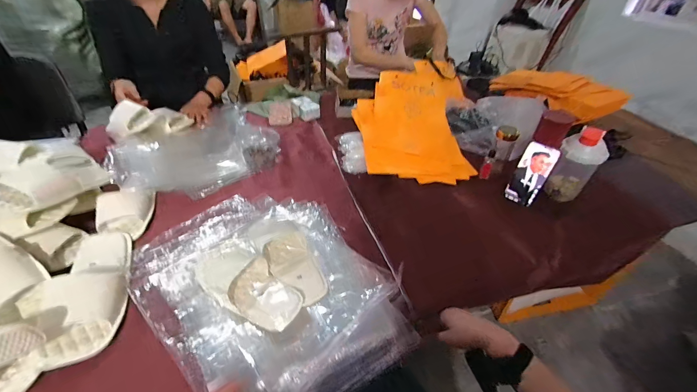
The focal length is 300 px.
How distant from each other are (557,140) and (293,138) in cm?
74.1

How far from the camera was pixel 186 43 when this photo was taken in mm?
1225

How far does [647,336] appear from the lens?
132.7 cm

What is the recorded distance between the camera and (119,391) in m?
0.449

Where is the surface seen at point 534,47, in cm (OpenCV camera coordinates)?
(137.4, -109.1, 224.6)

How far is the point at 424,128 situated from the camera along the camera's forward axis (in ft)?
2.962

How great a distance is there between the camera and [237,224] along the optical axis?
2.303ft

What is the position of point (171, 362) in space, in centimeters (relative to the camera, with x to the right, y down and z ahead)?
(-27.5, 25.9, 47.3)

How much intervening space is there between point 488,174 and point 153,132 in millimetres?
1040

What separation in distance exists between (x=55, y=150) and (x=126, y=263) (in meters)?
0.467

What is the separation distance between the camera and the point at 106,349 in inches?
19.28

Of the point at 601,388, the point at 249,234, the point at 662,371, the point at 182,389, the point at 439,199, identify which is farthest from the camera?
the point at 601,388

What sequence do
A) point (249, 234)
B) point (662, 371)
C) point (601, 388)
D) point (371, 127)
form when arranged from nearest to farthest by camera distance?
point (249, 234) < point (371, 127) < point (662, 371) < point (601, 388)

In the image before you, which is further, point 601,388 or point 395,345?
point 601,388

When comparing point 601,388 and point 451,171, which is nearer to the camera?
point 451,171

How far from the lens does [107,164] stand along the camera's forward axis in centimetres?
85.0

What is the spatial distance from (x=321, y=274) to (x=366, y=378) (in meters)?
0.195

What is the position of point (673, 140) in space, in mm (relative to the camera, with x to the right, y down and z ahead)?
(1206, -206, 1131)

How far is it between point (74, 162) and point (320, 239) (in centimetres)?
71.6

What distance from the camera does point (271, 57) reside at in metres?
2.082

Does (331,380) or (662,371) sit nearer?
(331,380)

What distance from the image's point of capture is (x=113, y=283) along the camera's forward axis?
0.569m

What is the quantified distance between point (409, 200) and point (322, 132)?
39.9 centimetres
